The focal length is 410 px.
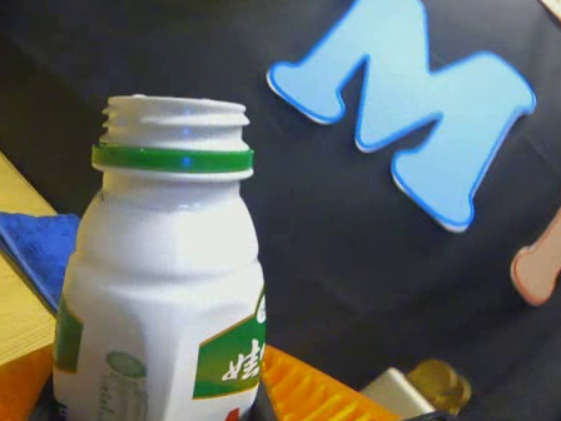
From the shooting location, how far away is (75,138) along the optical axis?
506 millimetres

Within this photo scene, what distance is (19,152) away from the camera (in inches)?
20.02

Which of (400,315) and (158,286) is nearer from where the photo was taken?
(158,286)

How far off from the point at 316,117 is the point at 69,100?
0.355m

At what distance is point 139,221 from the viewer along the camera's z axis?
7.9cm

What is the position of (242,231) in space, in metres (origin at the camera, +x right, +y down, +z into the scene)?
(-0.009, 0.005, 0.091)

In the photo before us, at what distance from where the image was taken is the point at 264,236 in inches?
20.39

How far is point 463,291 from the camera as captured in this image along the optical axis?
1.765ft

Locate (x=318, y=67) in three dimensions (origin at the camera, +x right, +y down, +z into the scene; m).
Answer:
(0.061, -0.213, 0.508)

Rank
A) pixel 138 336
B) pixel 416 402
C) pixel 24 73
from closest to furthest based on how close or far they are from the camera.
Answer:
1. pixel 138 336
2. pixel 416 402
3. pixel 24 73

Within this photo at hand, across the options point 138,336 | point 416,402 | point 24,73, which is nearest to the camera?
point 138,336

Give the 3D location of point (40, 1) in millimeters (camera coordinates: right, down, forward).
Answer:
(-372, -397, 487)

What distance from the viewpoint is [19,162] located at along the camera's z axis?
1.669 feet

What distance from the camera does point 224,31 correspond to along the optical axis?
0.504 m

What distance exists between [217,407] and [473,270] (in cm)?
54.4

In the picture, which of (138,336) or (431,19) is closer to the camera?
(138,336)

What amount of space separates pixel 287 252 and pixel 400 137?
22.7cm

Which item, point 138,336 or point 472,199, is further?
point 472,199

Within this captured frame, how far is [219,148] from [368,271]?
47.3 centimetres

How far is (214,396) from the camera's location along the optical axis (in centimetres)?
8.6

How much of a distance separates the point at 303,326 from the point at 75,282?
0.478 m

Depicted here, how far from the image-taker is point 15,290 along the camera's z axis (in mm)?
274
